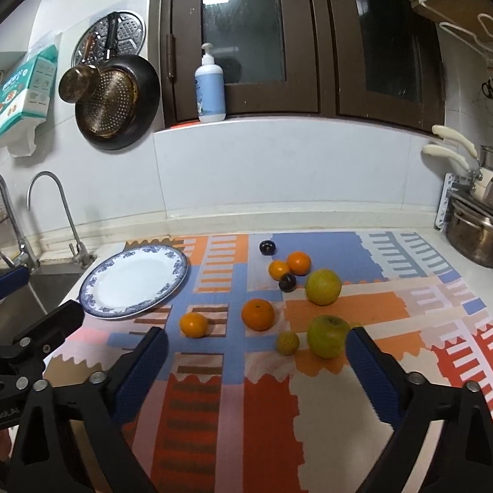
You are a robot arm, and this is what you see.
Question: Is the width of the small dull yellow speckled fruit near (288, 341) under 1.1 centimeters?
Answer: no

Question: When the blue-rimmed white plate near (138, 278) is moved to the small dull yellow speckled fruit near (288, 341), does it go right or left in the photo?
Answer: right

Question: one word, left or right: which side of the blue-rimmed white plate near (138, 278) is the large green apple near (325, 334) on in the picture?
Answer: right

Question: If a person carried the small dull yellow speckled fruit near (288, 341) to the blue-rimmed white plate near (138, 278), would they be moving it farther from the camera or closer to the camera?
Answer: farther

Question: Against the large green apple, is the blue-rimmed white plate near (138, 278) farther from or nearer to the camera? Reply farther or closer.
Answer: farther

